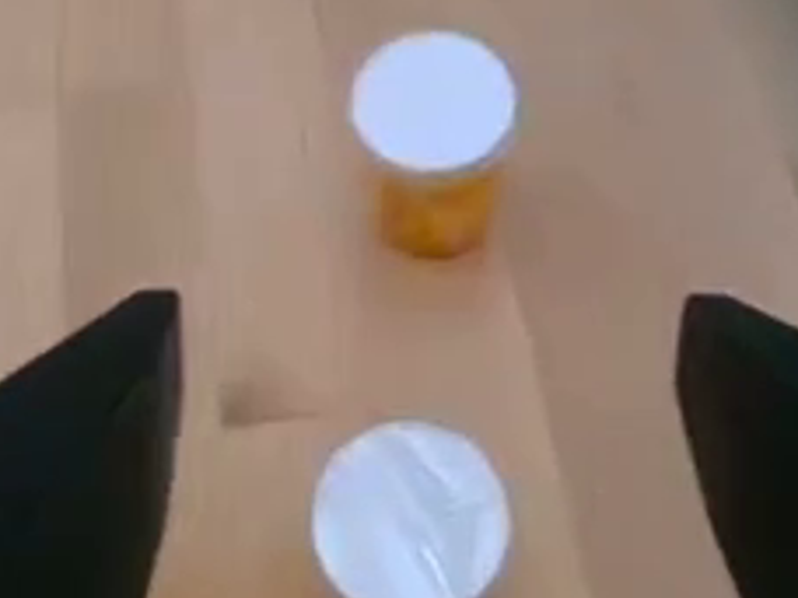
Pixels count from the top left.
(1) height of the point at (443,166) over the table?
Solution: 6.5 centimeters
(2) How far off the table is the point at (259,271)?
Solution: 0.0 centimeters
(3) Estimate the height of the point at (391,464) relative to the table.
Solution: 6.6 centimeters
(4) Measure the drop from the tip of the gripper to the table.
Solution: 22.7 centimeters
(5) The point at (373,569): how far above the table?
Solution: 6.6 centimeters
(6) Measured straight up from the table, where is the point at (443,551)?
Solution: 6.7 centimeters
